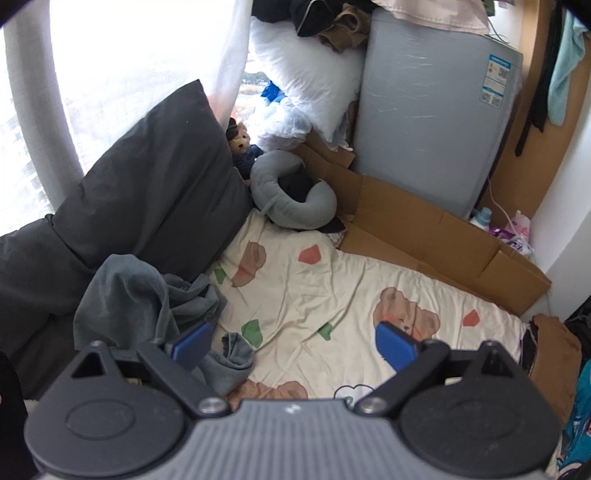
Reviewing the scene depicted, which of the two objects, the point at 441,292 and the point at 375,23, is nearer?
the point at 375,23

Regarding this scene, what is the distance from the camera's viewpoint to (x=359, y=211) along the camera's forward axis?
0.965 metres

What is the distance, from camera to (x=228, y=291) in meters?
0.715

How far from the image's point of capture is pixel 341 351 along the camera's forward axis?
617 mm

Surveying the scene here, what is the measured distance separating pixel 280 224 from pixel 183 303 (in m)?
0.378

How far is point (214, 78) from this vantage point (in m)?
0.620

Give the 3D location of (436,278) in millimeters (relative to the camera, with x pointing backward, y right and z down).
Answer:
(-821, 474, 104)

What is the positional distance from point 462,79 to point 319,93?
421 mm

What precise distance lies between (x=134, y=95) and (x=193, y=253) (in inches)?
17.79

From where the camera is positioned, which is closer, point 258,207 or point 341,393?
point 341,393

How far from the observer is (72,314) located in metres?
0.402

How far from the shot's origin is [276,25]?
1.957ft

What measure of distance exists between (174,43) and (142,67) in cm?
10.9

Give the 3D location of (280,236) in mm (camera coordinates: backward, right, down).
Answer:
(-799, -44, -34)

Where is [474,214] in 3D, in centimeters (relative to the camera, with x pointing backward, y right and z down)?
(-78.8, 62.4, -11.5)

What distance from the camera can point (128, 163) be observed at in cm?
48.2

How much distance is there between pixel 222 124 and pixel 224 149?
9.3 cm

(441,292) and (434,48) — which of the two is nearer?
(434,48)

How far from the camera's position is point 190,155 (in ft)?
1.944

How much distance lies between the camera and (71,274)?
38.9 centimetres

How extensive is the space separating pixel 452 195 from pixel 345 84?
0.481 metres
